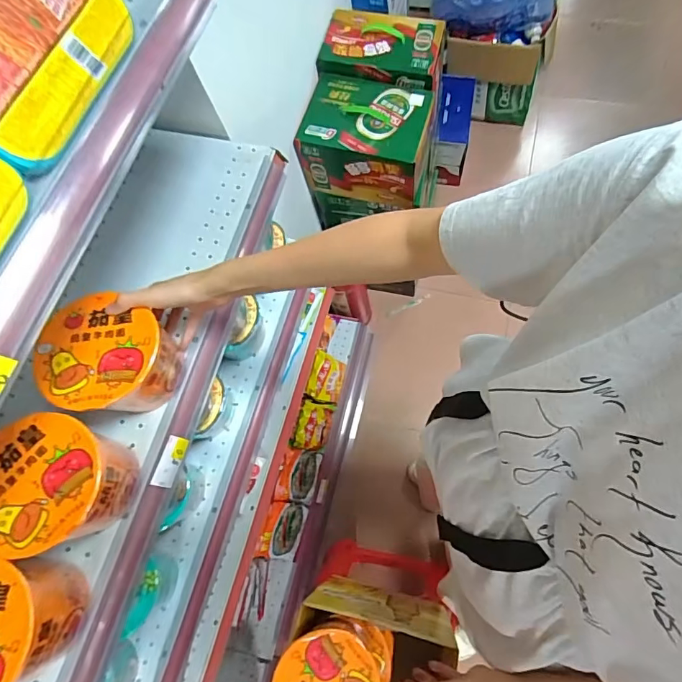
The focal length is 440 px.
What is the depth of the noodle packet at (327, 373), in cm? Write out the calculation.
Opposite edges: (331, 354), (317, 403)
True span ≈ 14.1 cm
Span in the image = √((331 - 317)² + (403 - 354)²) = 51 px
Distance = focal length · true span / span in the image = 440 · 14.1 / 51 = 121.6 cm
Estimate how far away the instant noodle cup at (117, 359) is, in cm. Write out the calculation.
Opposite edges: (32, 354), (183, 354)
True span ≈ 18.0 cm
Span in the image = 183 - 32 = 151 px
Distance = focal length · true span / span in the image = 440 · 18.0 / 151 = 52.5 cm
